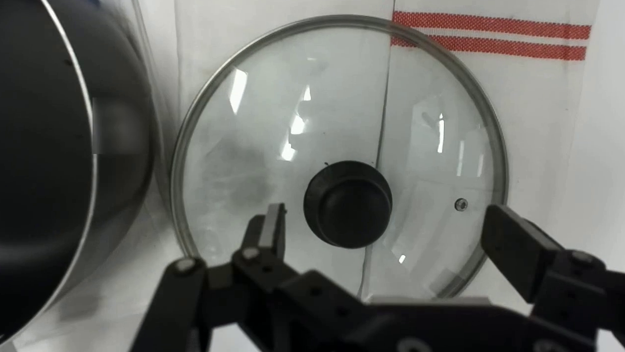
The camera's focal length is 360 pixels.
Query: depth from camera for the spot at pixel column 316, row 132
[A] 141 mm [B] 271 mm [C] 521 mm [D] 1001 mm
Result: B
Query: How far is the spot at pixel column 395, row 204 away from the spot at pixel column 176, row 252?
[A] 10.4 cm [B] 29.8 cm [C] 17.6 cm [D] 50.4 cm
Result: C
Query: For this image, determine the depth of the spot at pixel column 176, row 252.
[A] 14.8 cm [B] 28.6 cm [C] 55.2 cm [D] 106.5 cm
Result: B
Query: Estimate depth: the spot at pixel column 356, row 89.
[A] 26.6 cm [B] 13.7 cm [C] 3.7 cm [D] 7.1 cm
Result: A
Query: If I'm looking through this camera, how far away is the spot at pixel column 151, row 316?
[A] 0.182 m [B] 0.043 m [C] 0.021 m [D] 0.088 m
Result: D
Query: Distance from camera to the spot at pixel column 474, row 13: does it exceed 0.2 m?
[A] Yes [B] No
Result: A
